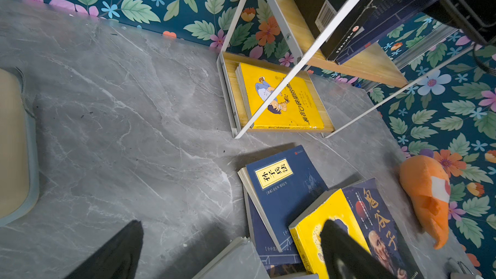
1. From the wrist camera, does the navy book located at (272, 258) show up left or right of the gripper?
Should be right.
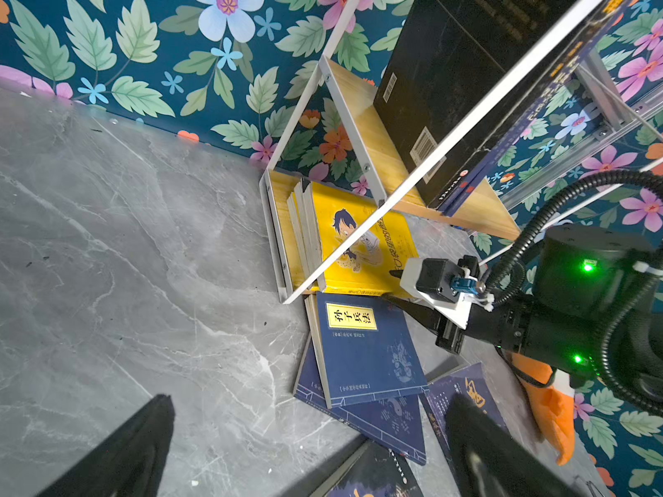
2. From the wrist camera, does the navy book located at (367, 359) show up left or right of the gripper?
Should be right.
